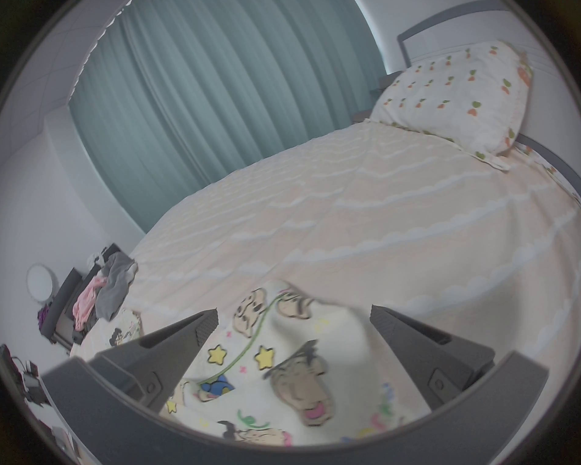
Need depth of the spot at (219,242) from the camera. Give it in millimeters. about 301mm
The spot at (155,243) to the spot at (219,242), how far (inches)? about 21.1in
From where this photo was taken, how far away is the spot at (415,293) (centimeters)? about 10.2cm
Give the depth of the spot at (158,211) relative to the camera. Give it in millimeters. about 1600mm
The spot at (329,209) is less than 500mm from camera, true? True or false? true
